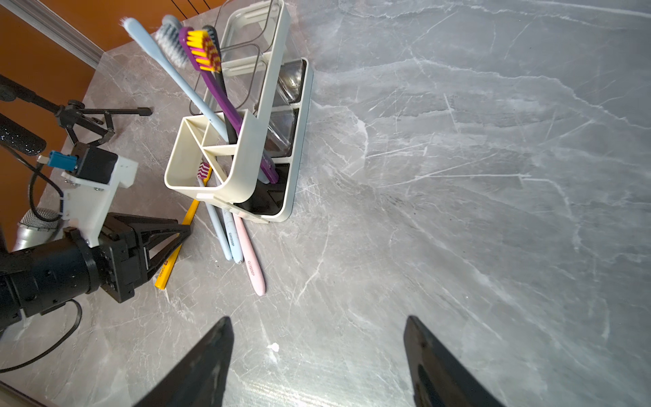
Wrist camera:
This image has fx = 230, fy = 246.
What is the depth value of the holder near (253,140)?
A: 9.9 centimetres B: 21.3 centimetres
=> B: 21.3 centimetres
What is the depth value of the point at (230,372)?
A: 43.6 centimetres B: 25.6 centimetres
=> B: 25.6 centimetres
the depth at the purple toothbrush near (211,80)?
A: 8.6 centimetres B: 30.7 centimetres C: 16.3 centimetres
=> C: 16.3 centimetres
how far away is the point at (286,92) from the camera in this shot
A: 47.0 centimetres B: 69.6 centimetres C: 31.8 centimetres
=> C: 31.8 centimetres
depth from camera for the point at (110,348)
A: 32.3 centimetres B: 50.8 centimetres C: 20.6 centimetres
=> A: 32.3 centimetres
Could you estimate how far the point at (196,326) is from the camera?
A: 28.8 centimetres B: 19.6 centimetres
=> A: 28.8 centimetres
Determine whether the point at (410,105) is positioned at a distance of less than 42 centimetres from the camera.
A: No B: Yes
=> B: Yes
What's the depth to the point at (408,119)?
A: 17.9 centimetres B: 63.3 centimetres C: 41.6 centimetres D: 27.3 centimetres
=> D: 27.3 centimetres
